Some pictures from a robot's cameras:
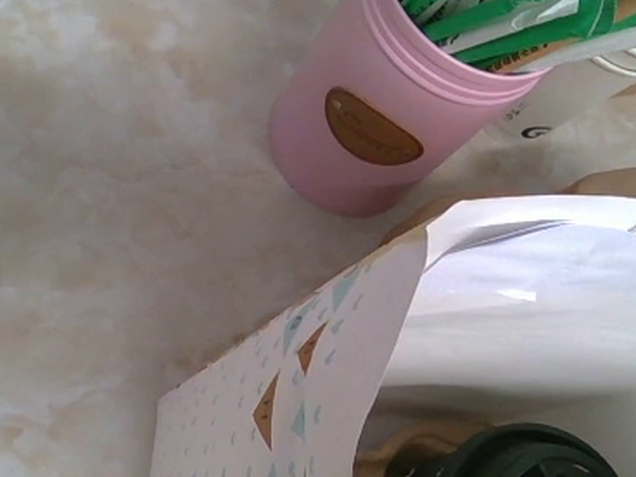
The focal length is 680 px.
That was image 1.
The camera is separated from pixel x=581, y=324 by 22.4cm.
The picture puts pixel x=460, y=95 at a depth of 32.4cm.
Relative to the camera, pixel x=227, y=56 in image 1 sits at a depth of 45.3cm.
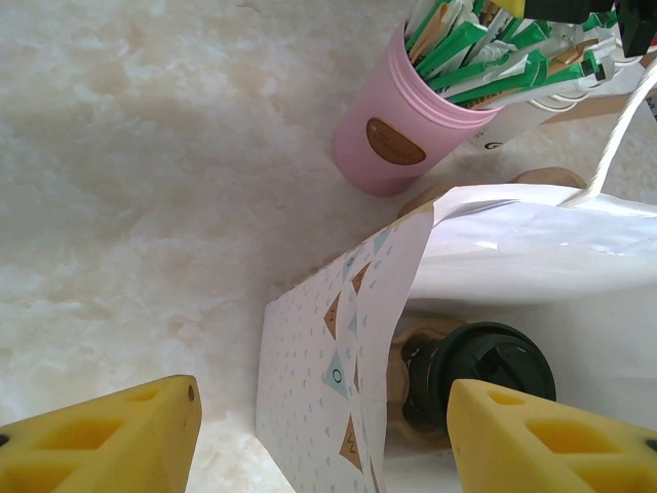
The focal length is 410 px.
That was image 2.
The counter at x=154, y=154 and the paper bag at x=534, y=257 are 32.4cm apart.
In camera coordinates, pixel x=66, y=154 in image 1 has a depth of 38.6cm.
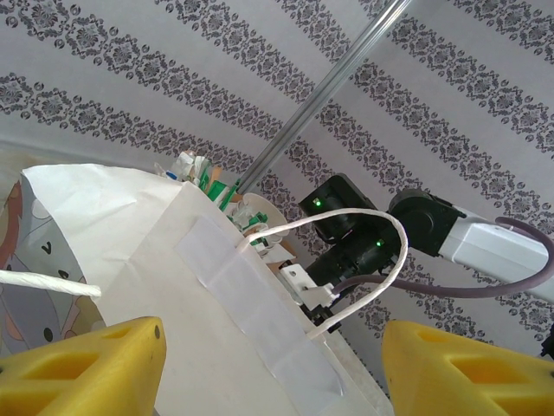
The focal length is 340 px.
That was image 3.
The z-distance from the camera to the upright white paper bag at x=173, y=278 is 26.0cm.
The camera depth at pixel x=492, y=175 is 72.0cm.
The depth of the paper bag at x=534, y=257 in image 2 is 20.7cm.
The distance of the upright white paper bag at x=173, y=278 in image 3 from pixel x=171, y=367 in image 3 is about 6.3cm.
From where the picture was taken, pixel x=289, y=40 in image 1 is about 47.7cm away.
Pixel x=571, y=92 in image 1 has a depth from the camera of 44.9cm.
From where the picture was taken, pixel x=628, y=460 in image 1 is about 32.7cm away.
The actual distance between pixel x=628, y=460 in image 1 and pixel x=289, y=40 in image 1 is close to 32.9cm.
